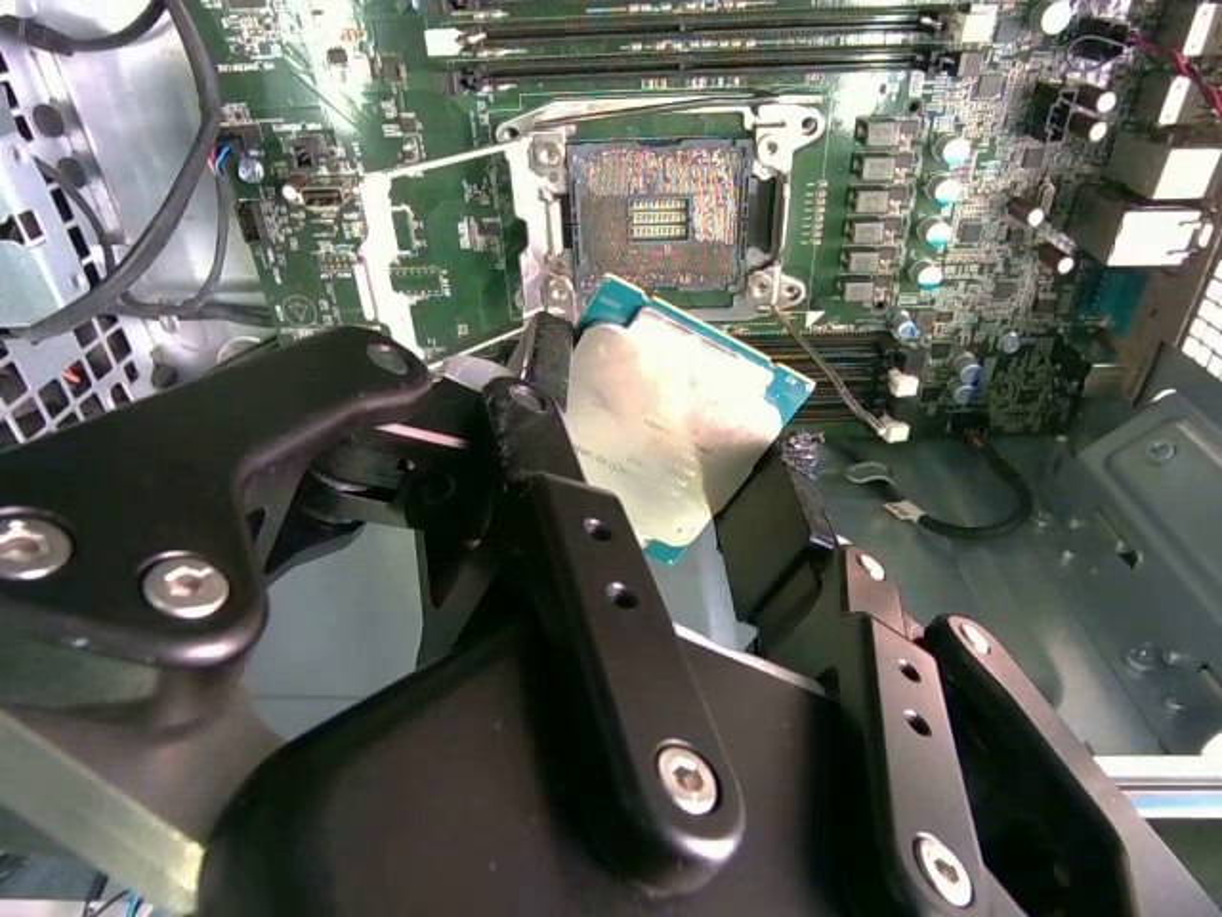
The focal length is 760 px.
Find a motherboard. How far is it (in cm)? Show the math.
Pixel: (936, 182)
Edges: (239, 217), (1209, 217)
Size in pixels = 1209 − 239 = 970 px
True size ≈ 30.6 cm
Distance from the camera = focal length × true size / size in pixels = 760 × 30.6 / 970 = 24.0 cm
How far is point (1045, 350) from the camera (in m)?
0.279
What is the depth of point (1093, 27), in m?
0.217
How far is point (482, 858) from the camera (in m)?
0.057
